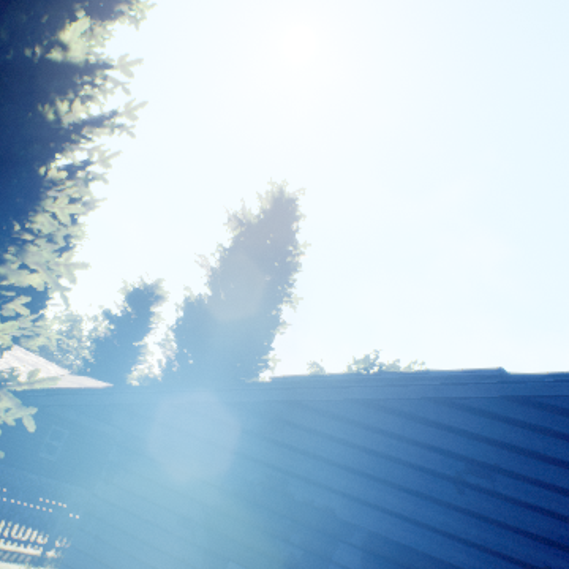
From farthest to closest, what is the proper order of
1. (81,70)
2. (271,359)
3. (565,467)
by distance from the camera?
(271,359) > (81,70) > (565,467)

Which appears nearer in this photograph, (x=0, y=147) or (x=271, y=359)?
(x=0, y=147)

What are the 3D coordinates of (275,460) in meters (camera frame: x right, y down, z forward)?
(-0.13, 2.19, 6.00)

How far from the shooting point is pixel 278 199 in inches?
1544

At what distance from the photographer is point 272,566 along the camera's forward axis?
5.43 metres

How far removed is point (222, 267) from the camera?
3598 centimetres

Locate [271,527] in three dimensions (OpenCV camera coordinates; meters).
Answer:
(-0.17, 2.87, 5.63)

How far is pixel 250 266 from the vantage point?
116 ft

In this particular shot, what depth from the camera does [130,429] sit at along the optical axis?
6.51 m

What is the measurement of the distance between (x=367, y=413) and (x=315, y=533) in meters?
1.52

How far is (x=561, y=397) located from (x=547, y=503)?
1.15m

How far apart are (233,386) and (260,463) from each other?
1044 mm

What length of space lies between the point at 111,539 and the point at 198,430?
177cm

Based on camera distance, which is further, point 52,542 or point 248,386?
point 52,542

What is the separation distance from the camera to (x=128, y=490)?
6.11 metres

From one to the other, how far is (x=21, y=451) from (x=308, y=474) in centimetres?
2102

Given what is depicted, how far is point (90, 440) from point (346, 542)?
22773 mm

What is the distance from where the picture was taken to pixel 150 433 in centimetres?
643

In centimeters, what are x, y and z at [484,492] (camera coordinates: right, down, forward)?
(209, 226, 549)

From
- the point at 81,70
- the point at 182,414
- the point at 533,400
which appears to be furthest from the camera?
the point at 81,70

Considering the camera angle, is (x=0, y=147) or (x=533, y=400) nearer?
(x=533, y=400)

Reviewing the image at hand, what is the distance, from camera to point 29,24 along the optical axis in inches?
303

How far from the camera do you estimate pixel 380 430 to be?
5968mm
